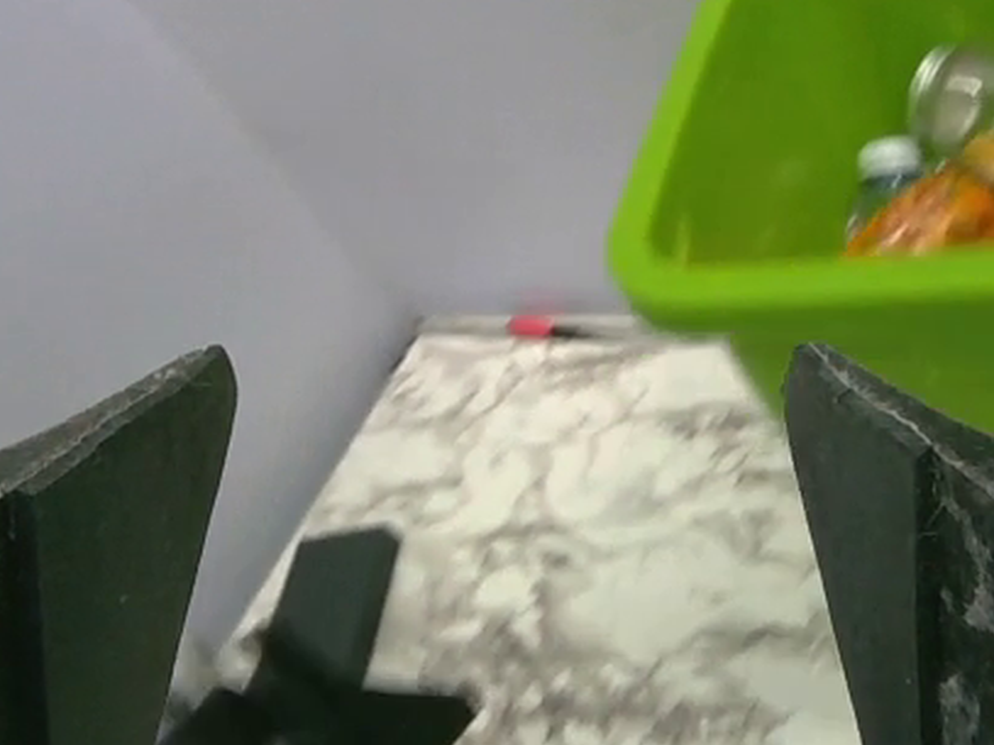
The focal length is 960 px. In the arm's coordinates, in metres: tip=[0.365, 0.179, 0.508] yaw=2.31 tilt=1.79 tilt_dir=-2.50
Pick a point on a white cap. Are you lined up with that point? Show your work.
White cap: pixel (895, 152)
Where the gripper would land if lowered vertically: below the picture
Error right in the picture: about 0.100 m
Error up in the picture: about 0.334 m
Picture right, in the arm's axes = (cos(yaw), sin(yaw)) = (cos(2.31), sin(2.31)) = (-0.674, 0.739)
Picture up, in the arm's axes = (-sin(yaw), cos(yaw)) = (-0.739, -0.674)
Move = error right * picture right + error up * picture up = 0.100 * (-0.674, 0.739) + 0.334 * (-0.739, -0.674) = (-0.314, -0.151) m
Goal = tip + move = (0.365, 0.179) + (-0.314, -0.151) = (0.051, 0.028) m
Length of the move = sqrt((-0.314)^2 + (-0.151)^2) = 0.348 m
Lined up (within 0.02 m)? 0.348 >= 0.02, so no
